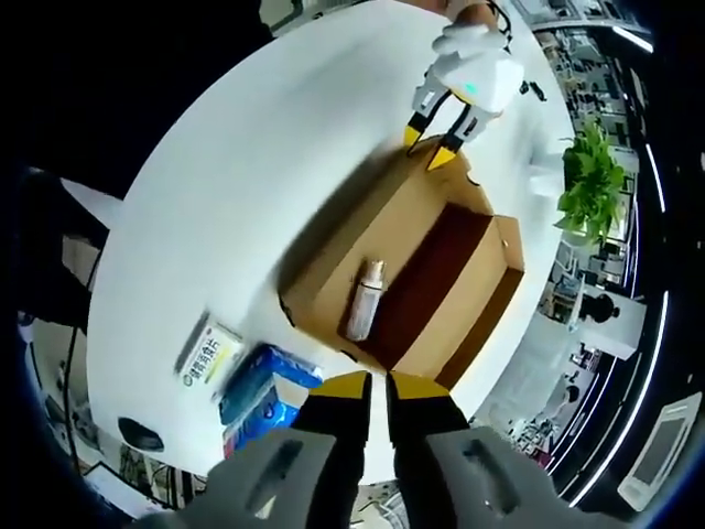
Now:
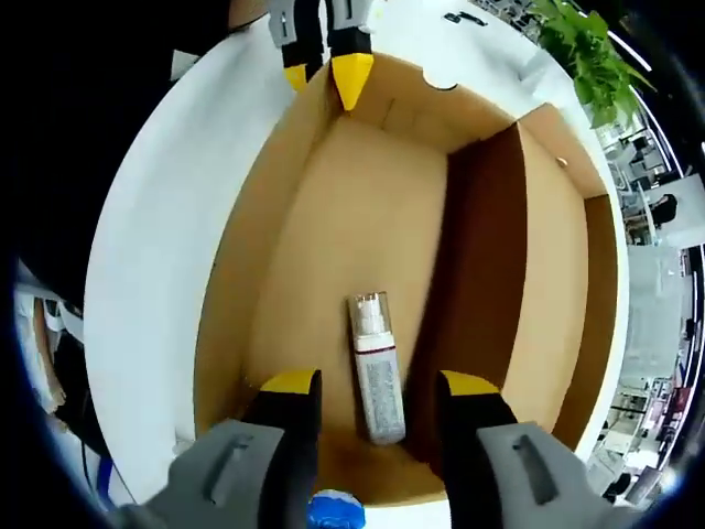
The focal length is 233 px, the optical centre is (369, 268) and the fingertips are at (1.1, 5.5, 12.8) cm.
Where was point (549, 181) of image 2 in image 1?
[490, 249]
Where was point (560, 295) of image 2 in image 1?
[463, 305]
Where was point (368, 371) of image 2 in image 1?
[363, 296]
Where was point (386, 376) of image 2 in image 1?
[369, 302]
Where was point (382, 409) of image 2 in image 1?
[360, 319]
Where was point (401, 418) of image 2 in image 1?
[368, 328]
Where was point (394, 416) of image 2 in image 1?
[366, 326]
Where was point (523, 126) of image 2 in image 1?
[495, 219]
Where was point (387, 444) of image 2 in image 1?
[350, 342]
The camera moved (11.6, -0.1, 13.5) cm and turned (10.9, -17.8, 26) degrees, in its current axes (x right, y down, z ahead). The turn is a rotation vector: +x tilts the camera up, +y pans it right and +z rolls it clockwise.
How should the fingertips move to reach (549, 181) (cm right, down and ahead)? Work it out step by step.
In image 1: (490, 249)
Lens distortion: too large to triangulate
Estimated depth ≈ 14.8 cm
Right of the camera ≈ 15.7 cm
Down from the camera ≈ -7.7 cm
From the fingertips = (right, down, depth) - fingertips = (15.7, -7.7, 14.8) - (1.1, 5.5, 12.8) = (14.6, -13.2, 2.0) cm
Between the fingers? no
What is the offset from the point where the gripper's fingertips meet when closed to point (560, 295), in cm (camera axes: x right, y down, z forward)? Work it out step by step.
In image 1: (463, 305)
Lens distortion: too large to triangulate
Estimated depth ≈ 14.0 cm
Right of the camera ≈ 15.3 cm
Down from the camera ≈ 2.2 cm
From the fingertips = (right, down, depth) - fingertips = (15.3, 2.2, 14.0) - (1.1, 5.5, 12.8) = (14.2, -3.3, 1.2) cm
Between the fingers? no
